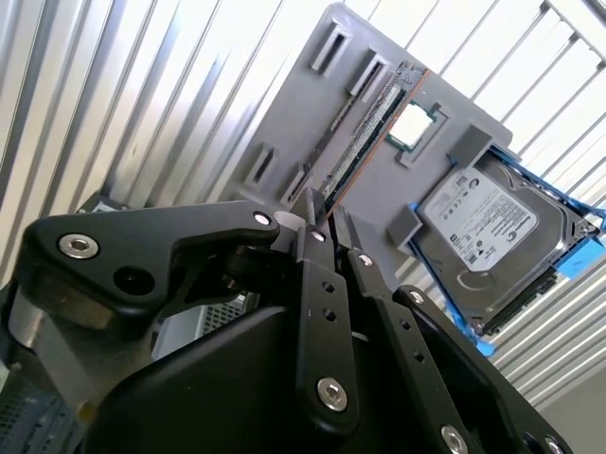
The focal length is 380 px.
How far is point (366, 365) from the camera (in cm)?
8.3
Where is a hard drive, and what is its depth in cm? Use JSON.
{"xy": [490, 240], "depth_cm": 27.4}
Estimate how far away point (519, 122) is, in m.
0.34
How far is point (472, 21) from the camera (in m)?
0.30
